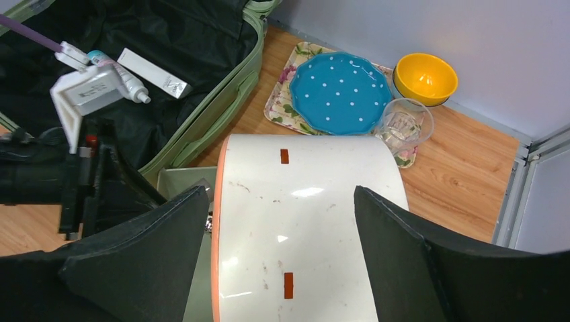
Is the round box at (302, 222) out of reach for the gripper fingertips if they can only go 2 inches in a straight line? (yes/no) yes
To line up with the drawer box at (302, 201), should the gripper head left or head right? right
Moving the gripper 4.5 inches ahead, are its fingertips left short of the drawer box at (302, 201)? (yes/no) no
